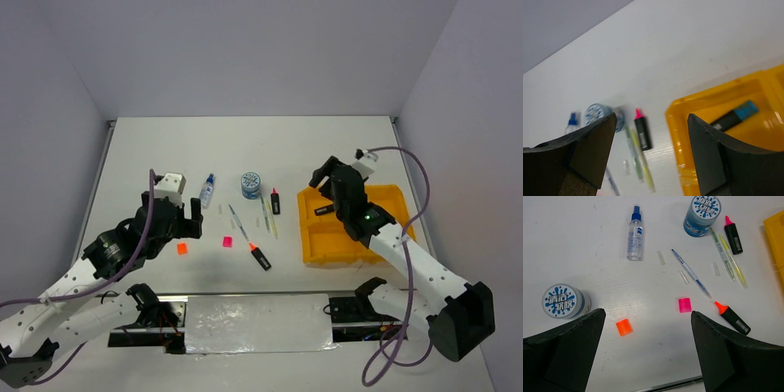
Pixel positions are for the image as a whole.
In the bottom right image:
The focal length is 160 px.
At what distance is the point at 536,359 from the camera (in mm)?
65

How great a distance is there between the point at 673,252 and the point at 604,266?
0.165 metres

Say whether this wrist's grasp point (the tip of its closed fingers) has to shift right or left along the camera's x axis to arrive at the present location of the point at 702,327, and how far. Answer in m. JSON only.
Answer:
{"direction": "right", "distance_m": 0.041}

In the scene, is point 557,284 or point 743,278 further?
point 743,278

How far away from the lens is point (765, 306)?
37.2 cm

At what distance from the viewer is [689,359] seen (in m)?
0.347

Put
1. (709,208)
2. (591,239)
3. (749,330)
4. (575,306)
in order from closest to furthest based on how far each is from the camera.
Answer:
1. (575,306)
2. (709,208)
3. (749,330)
4. (591,239)

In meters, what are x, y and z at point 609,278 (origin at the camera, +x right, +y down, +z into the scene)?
(-0.100, -0.038, 0.364)

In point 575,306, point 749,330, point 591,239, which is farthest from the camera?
point 591,239

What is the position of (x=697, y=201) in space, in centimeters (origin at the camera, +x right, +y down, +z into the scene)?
(9.1, -19.3, 32.7)

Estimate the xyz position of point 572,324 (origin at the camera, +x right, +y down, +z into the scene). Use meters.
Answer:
(-0.052, 0.019, 0.102)

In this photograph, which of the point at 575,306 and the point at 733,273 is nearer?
the point at 575,306

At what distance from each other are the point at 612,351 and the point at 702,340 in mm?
273

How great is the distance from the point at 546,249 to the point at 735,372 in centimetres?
43.5

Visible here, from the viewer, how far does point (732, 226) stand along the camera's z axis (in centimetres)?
38.2

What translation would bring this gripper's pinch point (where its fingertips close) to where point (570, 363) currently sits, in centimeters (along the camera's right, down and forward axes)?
(-4.2, 2.3, -5.8)

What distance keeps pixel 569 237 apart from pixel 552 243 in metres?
0.042

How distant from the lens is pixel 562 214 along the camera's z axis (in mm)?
382

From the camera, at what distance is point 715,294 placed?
371mm

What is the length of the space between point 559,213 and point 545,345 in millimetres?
421

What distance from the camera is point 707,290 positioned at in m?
0.372

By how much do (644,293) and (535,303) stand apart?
0.787ft

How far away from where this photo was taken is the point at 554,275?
1.177 feet

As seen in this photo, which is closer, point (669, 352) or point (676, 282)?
point (669, 352)

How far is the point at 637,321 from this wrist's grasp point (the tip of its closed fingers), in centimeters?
21.0

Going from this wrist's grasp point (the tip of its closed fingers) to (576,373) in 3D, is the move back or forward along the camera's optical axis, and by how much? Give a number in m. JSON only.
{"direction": "back", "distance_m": 0.051}

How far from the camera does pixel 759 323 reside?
36.6 centimetres
